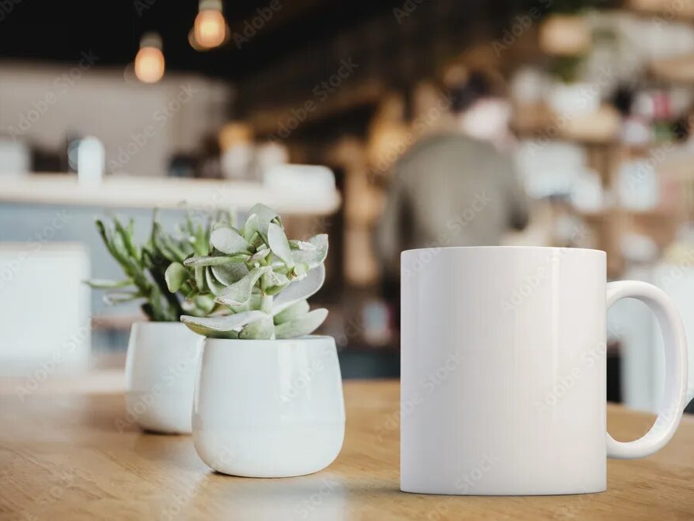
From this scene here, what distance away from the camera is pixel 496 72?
4.45 m

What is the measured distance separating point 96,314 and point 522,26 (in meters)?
2.41

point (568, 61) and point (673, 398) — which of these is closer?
point (673, 398)

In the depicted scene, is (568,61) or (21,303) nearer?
(21,303)

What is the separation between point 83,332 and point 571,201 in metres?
2.79

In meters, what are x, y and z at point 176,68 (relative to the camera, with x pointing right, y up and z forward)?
(-1.51, 1.69, 7.73)

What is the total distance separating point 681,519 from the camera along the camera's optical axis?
484 millimetres

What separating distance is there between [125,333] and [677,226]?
2993mm

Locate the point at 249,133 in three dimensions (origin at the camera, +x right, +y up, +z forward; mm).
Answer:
(-823, 1067, 7385)

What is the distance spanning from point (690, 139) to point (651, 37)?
644mm

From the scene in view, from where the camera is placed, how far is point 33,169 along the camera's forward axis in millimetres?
6501

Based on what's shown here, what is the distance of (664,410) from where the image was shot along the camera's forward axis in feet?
1.90

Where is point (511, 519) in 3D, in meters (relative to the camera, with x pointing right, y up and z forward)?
(0.09, -0.14, 0.47)

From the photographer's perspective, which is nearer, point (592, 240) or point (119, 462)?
point (119, 462)

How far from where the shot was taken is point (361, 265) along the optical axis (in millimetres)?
6241

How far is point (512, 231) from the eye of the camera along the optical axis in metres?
3.55

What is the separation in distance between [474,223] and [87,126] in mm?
4896

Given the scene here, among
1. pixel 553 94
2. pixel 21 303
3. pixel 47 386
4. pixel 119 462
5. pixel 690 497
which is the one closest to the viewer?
pixel 690 497

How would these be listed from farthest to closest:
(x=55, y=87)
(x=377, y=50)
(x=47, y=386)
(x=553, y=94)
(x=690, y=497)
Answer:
1. (x=55, y=87)
2. (x=377, y=50)
3. (x=553, y=94)
4. (x=47, y=386)
5. (x=690, y=497)

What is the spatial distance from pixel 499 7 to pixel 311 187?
2124mm

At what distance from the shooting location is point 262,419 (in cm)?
60

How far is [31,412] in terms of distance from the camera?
100 cm

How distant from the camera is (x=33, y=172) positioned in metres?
6.42
